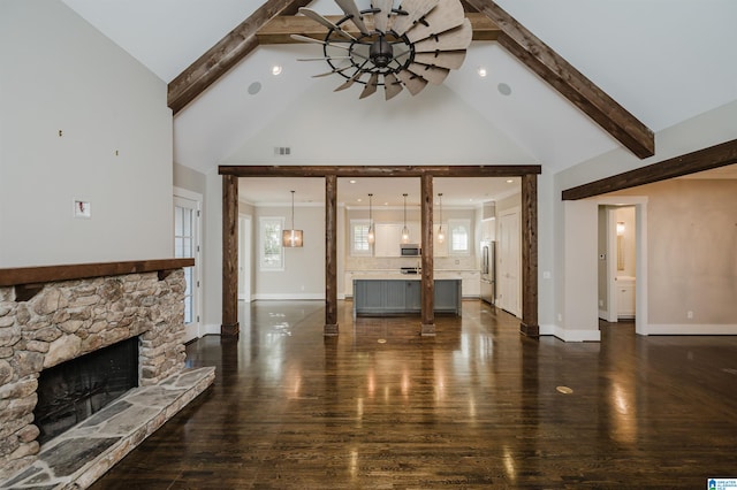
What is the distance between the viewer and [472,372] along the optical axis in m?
3.90

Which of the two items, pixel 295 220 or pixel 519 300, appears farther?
pixel 295 220

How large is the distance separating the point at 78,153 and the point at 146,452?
242 cm

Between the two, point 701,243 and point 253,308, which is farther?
point 253,308

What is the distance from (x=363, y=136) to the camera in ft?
17.4

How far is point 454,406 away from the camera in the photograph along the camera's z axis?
307 cm

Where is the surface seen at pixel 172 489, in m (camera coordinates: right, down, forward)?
(-1.27, 1.58, 2.05)

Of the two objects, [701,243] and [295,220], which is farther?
[295,220]

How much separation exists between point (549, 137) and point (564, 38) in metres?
1.62

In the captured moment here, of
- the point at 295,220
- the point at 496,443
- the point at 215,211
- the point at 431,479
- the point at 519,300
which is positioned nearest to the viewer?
the point at 431,479

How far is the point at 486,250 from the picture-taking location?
8.41 metres

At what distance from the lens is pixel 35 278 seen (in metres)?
2.04

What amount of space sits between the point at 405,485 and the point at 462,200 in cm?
780

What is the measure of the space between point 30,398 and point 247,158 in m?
4.14

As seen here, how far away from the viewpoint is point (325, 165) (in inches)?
215

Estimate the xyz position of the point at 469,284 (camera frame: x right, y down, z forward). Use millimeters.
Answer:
(2959, 1167, 9336)

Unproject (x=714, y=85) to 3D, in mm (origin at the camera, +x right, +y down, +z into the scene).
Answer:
(3085, -1422, 2834)

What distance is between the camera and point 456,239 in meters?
9.70

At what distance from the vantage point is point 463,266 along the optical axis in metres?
9.70

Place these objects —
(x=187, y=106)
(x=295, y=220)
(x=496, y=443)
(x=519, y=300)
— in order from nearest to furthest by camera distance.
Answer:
1. (x=496, y=443)
2. (x=187, y=106)
3. (x=519, y=300)
4. (x=295, y=220)

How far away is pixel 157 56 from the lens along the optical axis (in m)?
3.32

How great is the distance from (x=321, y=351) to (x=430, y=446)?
2.52 metres

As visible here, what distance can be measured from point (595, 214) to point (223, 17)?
5879mm
